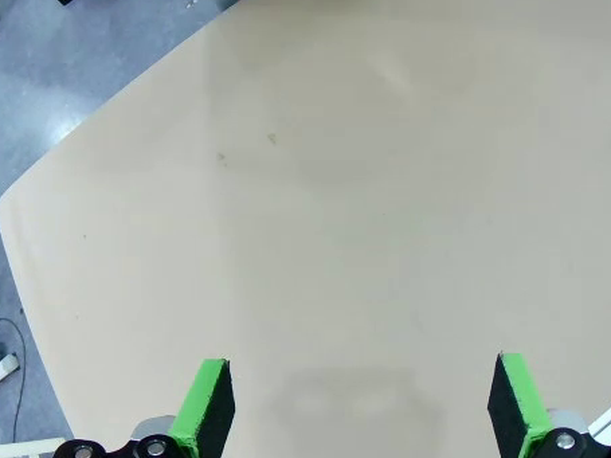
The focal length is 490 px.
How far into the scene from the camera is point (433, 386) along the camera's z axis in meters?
0.392

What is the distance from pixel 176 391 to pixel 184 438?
38.6 cm

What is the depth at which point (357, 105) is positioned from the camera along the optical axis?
1.524ft

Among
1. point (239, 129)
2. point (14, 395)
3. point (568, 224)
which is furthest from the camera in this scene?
point (14, 395)

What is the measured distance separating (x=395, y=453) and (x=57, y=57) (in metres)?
2.065

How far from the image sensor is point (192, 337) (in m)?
0.458

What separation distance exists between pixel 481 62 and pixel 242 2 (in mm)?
288

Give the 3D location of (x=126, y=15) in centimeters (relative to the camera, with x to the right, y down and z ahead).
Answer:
(-72.7, -87.0, 176.2)

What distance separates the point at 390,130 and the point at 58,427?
156.0cm

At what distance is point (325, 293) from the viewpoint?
43.4cm

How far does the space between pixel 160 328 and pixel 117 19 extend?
5.697 feet

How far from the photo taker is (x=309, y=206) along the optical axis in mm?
456

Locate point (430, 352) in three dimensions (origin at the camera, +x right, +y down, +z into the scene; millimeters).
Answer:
(107, 106, 399)

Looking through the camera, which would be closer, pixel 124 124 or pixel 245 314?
pixel 245 314

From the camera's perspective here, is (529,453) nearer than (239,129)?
Yes

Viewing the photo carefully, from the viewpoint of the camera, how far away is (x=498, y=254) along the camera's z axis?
0.401 metres

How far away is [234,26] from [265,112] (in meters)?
0.128

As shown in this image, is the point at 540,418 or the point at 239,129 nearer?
the point at 540,418

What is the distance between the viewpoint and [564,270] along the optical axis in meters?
0.382

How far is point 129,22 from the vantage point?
5.731 ft

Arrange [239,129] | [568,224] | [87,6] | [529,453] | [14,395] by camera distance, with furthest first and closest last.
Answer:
[87,6] → [14,395] → [239,129] → [568,224] → [529,453]

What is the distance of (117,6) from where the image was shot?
1793 millimetres

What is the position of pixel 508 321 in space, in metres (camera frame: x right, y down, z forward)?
(0.173, 0.080, 0.387)
